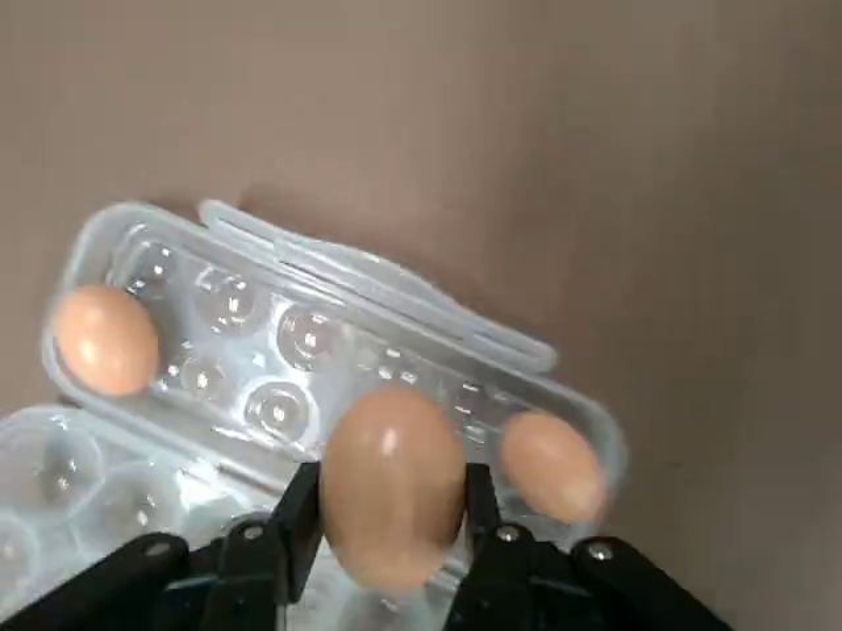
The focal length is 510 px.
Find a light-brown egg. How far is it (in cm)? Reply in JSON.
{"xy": [550, 463], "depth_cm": 25.2}
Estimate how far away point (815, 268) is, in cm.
27.9
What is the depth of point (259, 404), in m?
0.288
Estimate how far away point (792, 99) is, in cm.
27.5
